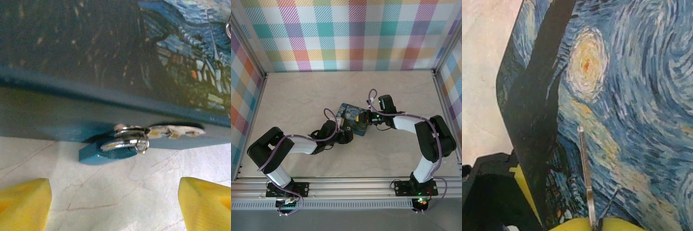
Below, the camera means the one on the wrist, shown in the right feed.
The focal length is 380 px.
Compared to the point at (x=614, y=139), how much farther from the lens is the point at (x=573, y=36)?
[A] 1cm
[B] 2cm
B
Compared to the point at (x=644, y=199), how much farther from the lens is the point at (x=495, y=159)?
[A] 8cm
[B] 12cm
B
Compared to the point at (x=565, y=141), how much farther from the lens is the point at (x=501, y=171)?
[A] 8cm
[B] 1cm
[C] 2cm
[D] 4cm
A
